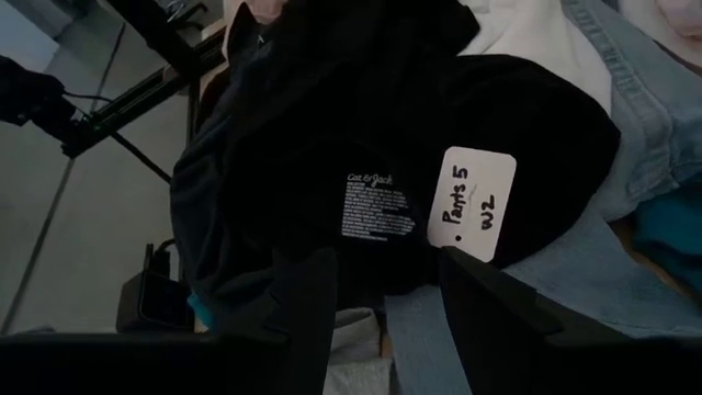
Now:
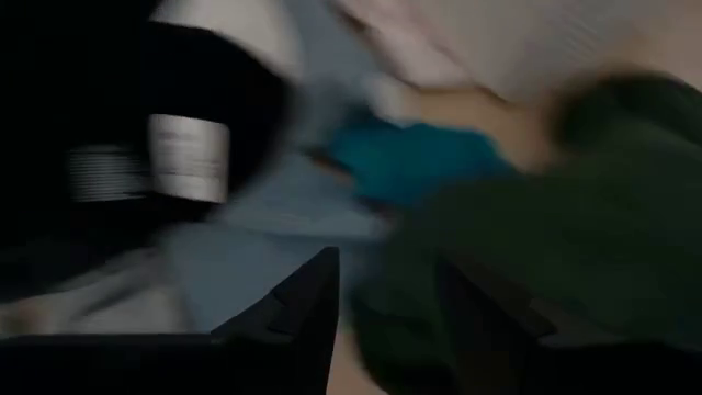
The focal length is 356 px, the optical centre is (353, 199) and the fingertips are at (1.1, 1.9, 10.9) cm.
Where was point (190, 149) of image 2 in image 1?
[462, 188]
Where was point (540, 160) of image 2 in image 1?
out of view
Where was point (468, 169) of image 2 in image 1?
out of view
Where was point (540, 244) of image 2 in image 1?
out of view
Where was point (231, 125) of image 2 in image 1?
[518, 156]
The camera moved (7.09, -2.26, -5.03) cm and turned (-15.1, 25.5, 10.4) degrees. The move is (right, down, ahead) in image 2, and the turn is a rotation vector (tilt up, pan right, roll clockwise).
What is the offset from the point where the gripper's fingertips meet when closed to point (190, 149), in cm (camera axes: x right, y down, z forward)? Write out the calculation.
In image 1: (462, 188)
Lens distortion: small
With the camera's turn undone = (462, 188) rotated by (15.1, -25.5, -10.4) degrees = (288, 86)
Disparity in x = 288 − 190 = 98 px
Pixels from centre = 288 − 353 = -65 px
Depth = (focal length × move right − pixels from centre × move ahead) ÷ disparity = (356 × 7.09 − (-65) × (-5.03)) ÷ 98 = (2524.04 − 326.95) ÷ 98 = 2197.09 ÷ 98 = 22.4 cm
Right of the camera = (x − centre x) × depth ÷ focal length = (190 − 353) × 22.4 ÷ 356 = -10.3 cm
Down from the camera = (y − centre y) × depth ÷ focal length = (149 − 199) × 22.4 ÷ 356 = -3.1 cm
Offset = (right, down, depth) − fingertips = (-10.3, -3.1, 22.4) − (1.1, 1.9, 10.9) = (-11.4, -5.0, 11.5) cm
If I closed now, would that point be between the fingertips? no
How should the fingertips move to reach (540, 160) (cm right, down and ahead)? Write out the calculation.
In image 1: out of view, so can't triangulate
Depth ≈ 28.1 cm
Right of the camera = (x − centre x) × depth ÷ focal length = (540 − 353) × 28.1 ÷ 356 = 14.8 cm
Down from the camera = (y − centre y) × depth ÷ focal length = (160 − 199) × 28.1 ÷ 356 = -3.1 cm
Offset = (right, down, depth) − fingertips = (14.8, -3.1, 28.1) − (1.1, 1.9, 10.9) = (13.7, -5.0, 17.2) cm
If I closed now, would that point be between the fingertips? no
